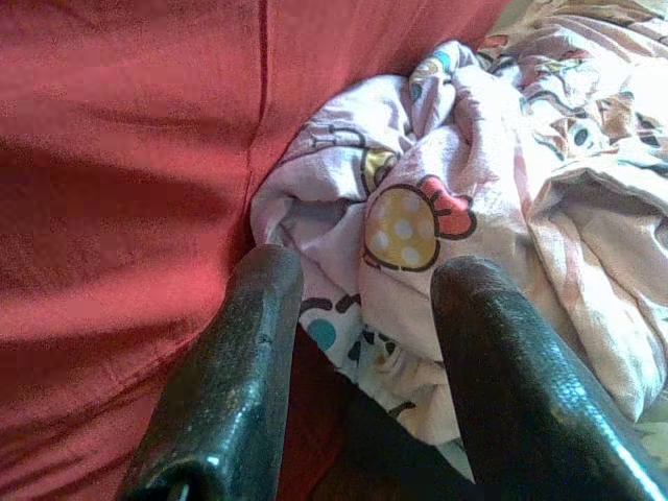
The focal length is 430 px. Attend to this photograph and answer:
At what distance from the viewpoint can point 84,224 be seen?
7.20 inches

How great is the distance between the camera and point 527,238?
0.284m

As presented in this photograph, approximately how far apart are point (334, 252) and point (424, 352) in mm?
105

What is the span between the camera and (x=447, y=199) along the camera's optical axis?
0.979 ft

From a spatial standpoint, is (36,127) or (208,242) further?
(208,242)

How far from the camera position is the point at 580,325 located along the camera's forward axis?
0.264m

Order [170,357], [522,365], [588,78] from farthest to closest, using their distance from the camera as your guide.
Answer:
1. [588,78]
2. [170,357]
3. [522,365]

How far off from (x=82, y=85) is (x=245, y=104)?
0.105m

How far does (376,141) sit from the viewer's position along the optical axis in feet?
1.184

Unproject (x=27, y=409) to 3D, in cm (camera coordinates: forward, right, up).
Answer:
(22.3, -16.3, -8.4)

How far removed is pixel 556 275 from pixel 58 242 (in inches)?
11.08

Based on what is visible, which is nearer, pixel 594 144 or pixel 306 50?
pixel 306 50

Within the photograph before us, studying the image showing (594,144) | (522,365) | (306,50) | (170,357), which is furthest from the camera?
(594,144)

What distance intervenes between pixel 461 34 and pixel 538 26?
0.351 meters

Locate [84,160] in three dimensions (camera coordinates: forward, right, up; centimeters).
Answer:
(15.7, -9.4, 3.5)

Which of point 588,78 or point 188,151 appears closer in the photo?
point 188,151

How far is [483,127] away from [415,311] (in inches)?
6.59

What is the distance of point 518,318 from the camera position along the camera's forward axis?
70 mm

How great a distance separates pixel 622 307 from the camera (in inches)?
10.51

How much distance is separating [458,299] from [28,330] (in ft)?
0.626

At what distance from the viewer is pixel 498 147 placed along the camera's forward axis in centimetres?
33.0

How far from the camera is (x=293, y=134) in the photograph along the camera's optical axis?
35.6 cm

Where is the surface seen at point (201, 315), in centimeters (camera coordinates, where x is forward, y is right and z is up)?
(31.7, -9.9, -4.8)
